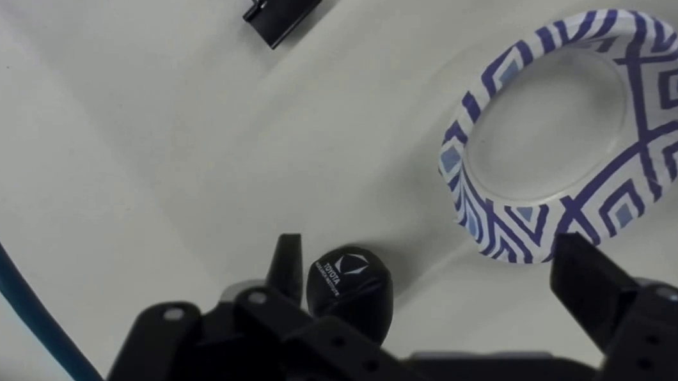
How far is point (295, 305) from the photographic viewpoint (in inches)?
4.50

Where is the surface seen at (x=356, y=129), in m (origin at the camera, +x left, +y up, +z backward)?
(-0.010, 0.034, -0.264)

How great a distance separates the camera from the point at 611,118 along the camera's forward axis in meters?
0.285

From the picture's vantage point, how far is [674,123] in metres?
0.260

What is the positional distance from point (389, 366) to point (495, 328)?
32.5cm

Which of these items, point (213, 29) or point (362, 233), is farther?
point (362, 233)

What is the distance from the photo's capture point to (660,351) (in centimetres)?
8.8

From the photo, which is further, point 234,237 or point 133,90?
point 234,237

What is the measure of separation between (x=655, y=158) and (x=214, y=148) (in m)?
0.254

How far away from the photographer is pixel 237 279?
307 mm

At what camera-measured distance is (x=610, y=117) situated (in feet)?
0.934

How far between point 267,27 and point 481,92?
0.344 ft

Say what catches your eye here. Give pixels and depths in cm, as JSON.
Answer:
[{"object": "patterned dish", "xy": [658, 104], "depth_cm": 26.1}]

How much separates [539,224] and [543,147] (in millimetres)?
49

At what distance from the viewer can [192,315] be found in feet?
0.352

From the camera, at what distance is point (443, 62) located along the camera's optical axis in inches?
9.85

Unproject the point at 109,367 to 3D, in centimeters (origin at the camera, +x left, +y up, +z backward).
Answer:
(16.3, -12.6, -33.4)

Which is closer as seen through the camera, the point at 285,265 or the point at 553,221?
the point at 285,265
